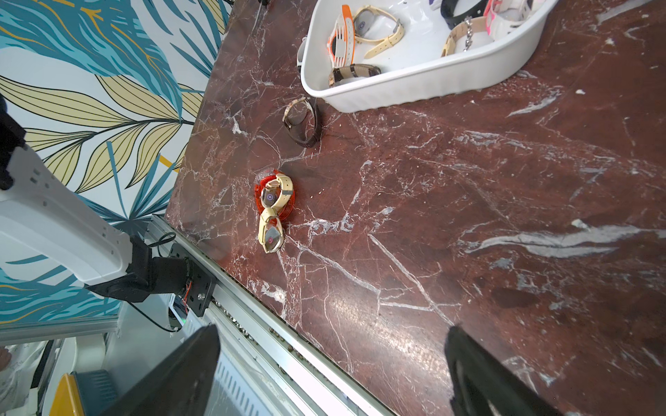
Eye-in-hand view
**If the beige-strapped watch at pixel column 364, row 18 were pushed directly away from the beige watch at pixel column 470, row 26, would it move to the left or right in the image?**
Left.

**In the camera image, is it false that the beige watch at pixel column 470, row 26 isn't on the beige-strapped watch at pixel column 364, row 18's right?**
Yes.

